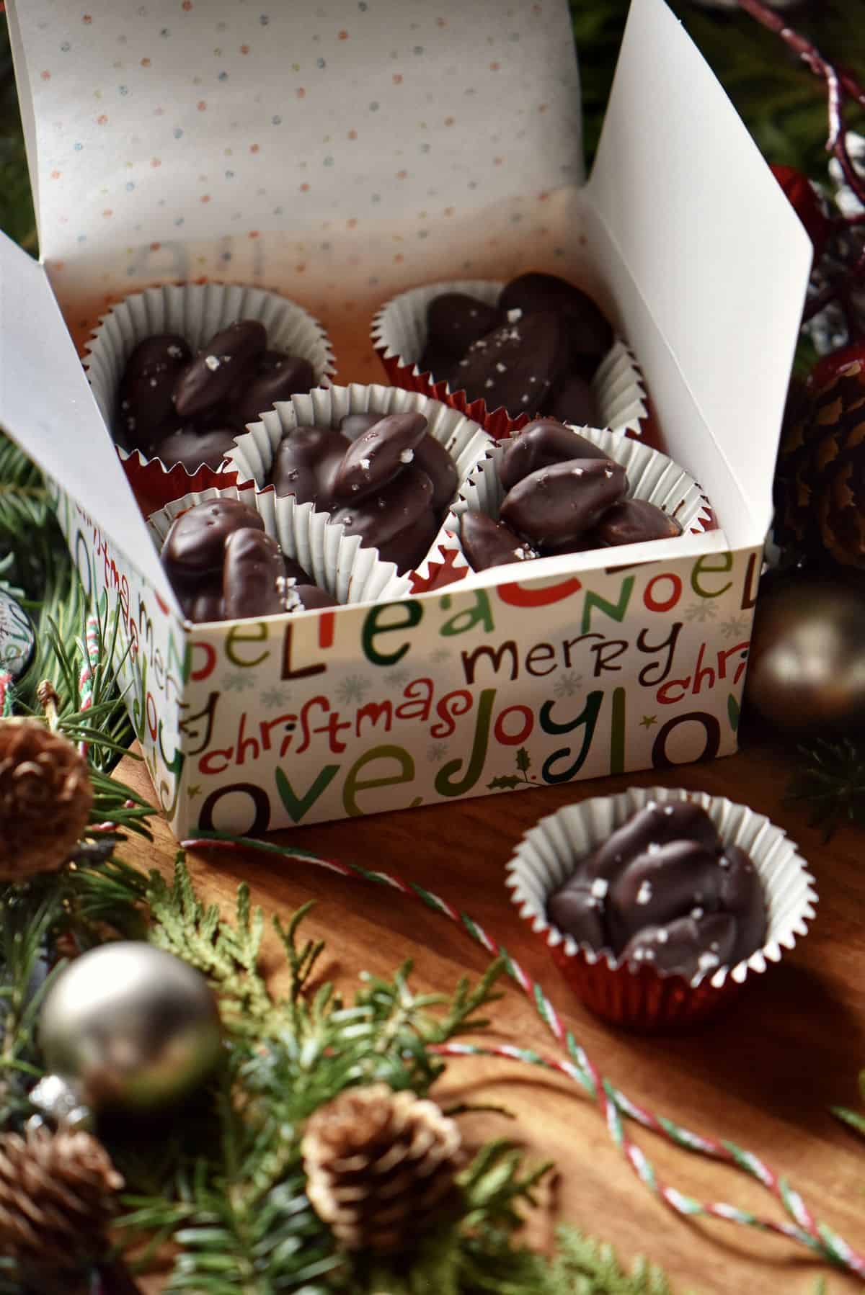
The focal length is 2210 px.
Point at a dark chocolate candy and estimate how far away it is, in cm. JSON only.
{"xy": [664, 894], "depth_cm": 35.9}
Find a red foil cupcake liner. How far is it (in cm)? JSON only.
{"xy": [644, 982], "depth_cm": 35.5}
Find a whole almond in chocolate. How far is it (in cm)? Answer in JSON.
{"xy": [563, 499], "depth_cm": 40.6}
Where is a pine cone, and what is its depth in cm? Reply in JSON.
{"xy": [380, 1166], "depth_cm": 31.7}
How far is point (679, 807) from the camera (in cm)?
37.0
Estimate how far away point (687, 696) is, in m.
0.407
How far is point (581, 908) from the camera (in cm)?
36.1
